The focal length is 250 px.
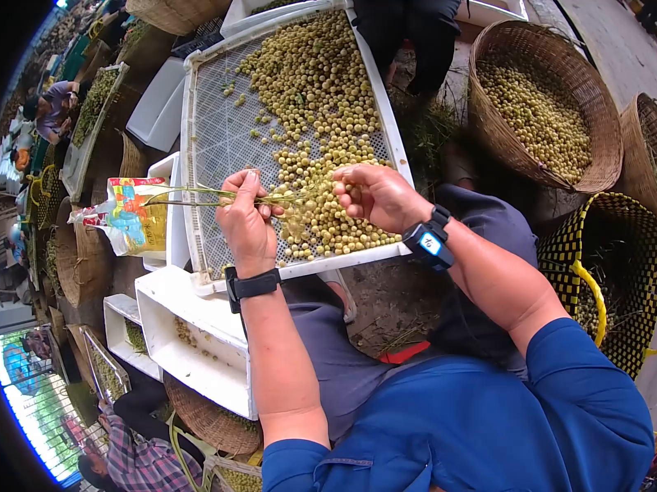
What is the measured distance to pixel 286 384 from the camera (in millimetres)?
307

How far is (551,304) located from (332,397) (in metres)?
0.381

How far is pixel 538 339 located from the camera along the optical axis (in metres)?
0.210

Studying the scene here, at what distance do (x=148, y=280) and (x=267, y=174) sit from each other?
465 mm

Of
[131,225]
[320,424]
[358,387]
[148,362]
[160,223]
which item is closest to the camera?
[320,424]

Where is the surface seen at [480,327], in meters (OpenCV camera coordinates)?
(0.261, 0.146, 0.366)

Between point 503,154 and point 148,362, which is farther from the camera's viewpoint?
point 148,362

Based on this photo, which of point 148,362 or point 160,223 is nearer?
point 160,223

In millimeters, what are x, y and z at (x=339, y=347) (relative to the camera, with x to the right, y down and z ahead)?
(16, 188, 438)

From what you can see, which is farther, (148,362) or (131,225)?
(148,362)

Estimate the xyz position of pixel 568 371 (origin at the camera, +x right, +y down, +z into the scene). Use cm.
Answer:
(23.9, 13.4, 14.2)

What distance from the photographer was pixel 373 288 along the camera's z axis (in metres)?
0.858

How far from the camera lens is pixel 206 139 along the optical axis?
0.638 meters

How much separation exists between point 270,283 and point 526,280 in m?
0.339

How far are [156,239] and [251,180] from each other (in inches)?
26.72

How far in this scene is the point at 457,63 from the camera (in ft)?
2.568

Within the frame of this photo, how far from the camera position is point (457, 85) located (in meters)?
0.774

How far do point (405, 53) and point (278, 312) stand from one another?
1.149 meters

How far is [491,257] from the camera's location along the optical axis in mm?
279

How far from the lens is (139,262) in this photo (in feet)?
3.261

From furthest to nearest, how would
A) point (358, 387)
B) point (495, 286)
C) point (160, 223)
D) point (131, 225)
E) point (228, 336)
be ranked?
point (160, 223) > point (131, 225) > point (228, 336) > point (358, 387) > point (495, 286)

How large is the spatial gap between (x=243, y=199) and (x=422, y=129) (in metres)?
0.615

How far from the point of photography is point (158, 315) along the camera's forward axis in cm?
66.1
